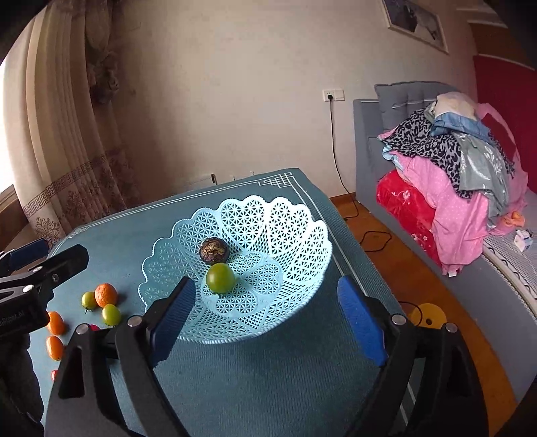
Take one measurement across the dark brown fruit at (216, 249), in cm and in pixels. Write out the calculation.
Physical size ≈ 4.0 cm
Edge pixels: (199, 253), (228, 247)
Apparent size = √((228 − 199)² + (253 − 247)²) = 30 px
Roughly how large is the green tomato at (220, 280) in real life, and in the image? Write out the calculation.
Physical size ≈ 3.4 cm
Edge pixels: (211, 266), (228, 291)
Apparent size = √((228 − 211)² + (291 − 266)²) = 30 px
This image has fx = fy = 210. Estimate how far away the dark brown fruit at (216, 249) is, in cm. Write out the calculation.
Depth = focal length × physical size / apparent size = 210 × 4.0 / 30 = 28.0 cm
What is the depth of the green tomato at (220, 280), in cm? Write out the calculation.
Depth = focal length × physical size / apparent size = 210 × 3.4 / 30 = 23.8 cm
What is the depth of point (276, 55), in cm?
105.7
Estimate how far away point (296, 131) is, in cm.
137.1
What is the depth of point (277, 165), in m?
1.473
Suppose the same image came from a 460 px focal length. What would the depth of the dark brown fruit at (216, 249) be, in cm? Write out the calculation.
Depth = focal length × physical size / apparent size = 460 × 4.0 / 30 = 61.3 cm
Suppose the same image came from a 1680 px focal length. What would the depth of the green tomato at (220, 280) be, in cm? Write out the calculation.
Depth = focal length × physical size / apparent size = 1680 × 3.4 / 30 = 190.4 cm
